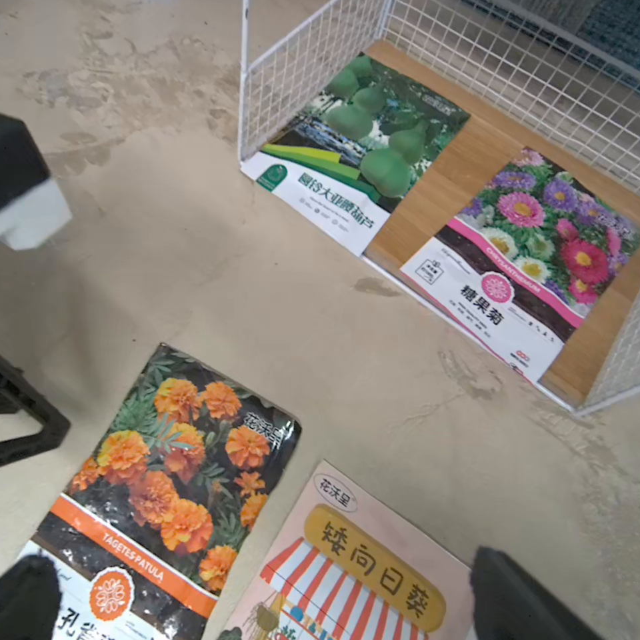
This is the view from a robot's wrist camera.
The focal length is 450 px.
the sunflower bag at 351,595 depth along approach from fingertips: 0.105 m
in-plane offset from the gripper axis to the sunflower bag at 351,595: right 0.050 m, down 0.157 m
